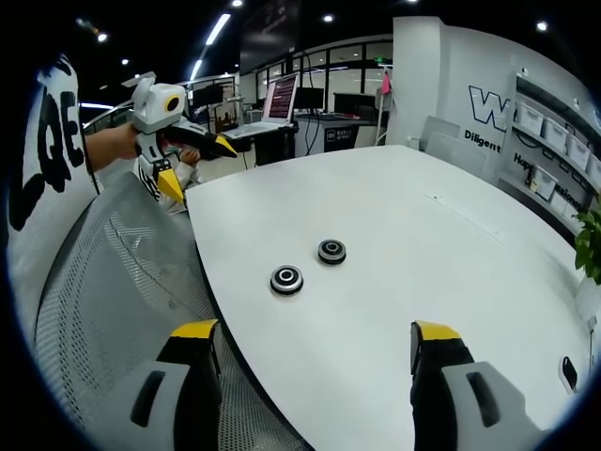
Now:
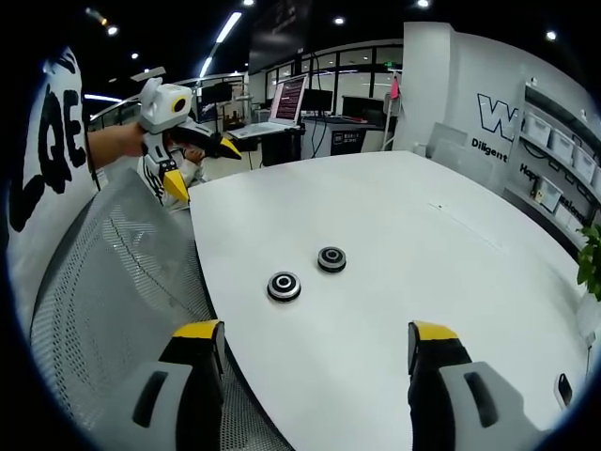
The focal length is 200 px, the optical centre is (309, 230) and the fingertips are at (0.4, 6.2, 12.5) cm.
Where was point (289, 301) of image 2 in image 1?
[292, 294]
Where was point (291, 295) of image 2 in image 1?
[294, 288]
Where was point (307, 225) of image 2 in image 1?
[305, 220]
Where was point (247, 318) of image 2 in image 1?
[251, 313]
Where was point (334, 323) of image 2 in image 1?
[337, 314]
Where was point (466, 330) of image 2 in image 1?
[465, 322]
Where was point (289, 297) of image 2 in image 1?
[292, 290]
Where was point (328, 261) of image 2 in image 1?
[328, 253]
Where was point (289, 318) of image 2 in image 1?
[292, 311]
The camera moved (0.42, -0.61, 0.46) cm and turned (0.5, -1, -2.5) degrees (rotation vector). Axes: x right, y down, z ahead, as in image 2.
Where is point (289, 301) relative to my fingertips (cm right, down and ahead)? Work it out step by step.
Match in image 1: (292, 294)
Lens distortion: small
Without the rotation = (292, 294) rotated by (-0.5, 1, 2.5) degrees = (293, 295)
Shift in y = 295 - 301 = -6 px, too small to triangulate
Estimated depth ≈ 24.6 cm
Right of the camera ≈ -2.6 cm
Down from the camera ≈ 9.1 cm
From the fingertips = (right, down, depth) - fingertips = (-2.6, 9.1, 24.6) - (0.4, 6.2, 12.5) = (-3.0, 2.9, 12.1) cm
Between the fingers? no
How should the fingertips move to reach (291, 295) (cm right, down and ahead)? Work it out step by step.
Match in image 1: (294, 288)
Lens distortion: small
Without the rotation = (294, 288) rotated by (-0.5, 1, 2.5) degrees = (295, 289)
Shift in y = 289 - 295 = -6 px, too small to triangulate
Estimated depth ≈ 23.9 cm
Right of the camera ≈ -2.2 cm
Down from the camera ≈ 8.0 cm
From the fingertips = (right, down, depth) - fingertips = (-2.2, 8.0, 23.9) - (0.4, 6.2, 12.5) = (-2.6, 1.8, 11.4) cm
Between the fingers? no
